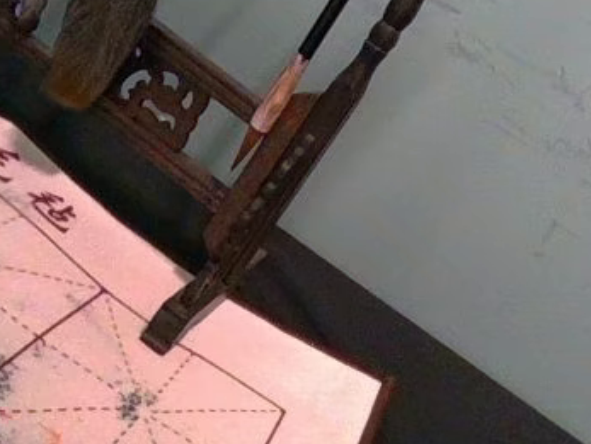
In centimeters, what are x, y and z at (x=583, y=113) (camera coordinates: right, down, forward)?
(17.2, -6.5, 38.8)

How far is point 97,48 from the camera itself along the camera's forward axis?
0.982 feet

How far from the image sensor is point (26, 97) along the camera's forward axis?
409 millimetres

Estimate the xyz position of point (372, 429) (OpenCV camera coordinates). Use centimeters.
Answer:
(3.8, 10.2, 32.1)

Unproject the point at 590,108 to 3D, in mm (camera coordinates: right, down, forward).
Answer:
(175, -68, 387)

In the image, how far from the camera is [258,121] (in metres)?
0.30

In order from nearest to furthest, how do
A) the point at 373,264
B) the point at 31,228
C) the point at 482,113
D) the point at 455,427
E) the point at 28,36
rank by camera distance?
the point at 31,228 → the point at 28,36 → the point at 455,427 → the point at 482,113 → the point at 373,264

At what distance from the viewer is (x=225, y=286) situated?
33.0 centimetres

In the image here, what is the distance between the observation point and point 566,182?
0.40 metres

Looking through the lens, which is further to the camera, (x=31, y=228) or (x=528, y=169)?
(x=528, y=169)

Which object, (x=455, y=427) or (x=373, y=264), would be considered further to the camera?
(x=373, y=264)

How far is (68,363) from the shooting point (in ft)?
0.88

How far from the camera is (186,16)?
0.44 meters

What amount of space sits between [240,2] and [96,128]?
0.12 meters

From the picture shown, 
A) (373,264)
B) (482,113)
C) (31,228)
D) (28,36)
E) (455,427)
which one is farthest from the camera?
(373,264)

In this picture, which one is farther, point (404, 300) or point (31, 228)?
point (404, 300)

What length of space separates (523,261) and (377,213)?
0.330ft

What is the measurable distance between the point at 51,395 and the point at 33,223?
9.6 cm

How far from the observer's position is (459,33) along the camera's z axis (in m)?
0.40

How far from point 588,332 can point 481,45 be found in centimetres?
20.1

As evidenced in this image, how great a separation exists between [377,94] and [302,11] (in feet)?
0.22

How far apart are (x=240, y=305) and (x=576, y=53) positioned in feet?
0.79

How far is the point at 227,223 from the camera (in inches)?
12.62
